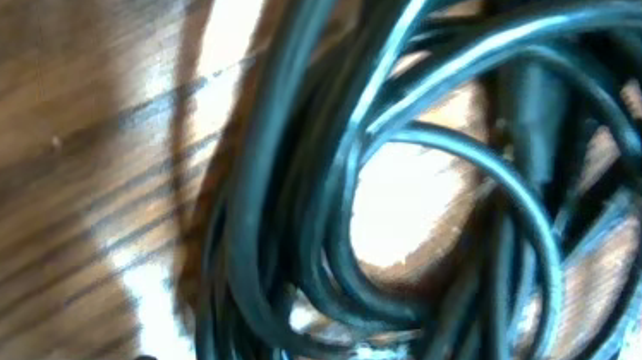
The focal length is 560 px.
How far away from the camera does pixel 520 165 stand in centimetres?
11.1

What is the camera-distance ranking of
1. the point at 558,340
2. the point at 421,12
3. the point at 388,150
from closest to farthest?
the point at 421,12 → the point at 388,150 → the point at 558,340

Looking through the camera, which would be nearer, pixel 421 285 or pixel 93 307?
pixel 93 307

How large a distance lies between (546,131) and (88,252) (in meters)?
0.09

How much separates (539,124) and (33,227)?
0.09 metres

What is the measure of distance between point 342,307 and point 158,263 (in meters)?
0.03

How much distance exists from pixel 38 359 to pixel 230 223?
1.63 inches

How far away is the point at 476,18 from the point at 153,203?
0.198 feet

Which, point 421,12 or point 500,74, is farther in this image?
point 500,74

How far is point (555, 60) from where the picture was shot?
0.10m

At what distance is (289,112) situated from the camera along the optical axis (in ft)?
0.26

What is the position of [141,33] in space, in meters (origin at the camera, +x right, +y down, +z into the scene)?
(-0.025, -0.020, 0.076)

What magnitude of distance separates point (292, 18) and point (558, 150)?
0.213ft

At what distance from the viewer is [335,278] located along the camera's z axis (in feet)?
0.32

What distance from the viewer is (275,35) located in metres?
0.08

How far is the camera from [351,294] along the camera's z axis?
100 mm

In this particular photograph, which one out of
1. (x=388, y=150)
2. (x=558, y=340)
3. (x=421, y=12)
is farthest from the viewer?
(x=558, y=340)

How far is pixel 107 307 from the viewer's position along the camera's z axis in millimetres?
90

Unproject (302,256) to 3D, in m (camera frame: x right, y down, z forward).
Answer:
(-0.003, 0.012, 0.088)

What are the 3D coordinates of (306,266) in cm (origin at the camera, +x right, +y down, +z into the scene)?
(-0.3, 1.4, 8.9)

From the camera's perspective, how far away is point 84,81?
0.245 feet

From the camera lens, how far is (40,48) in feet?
0.23
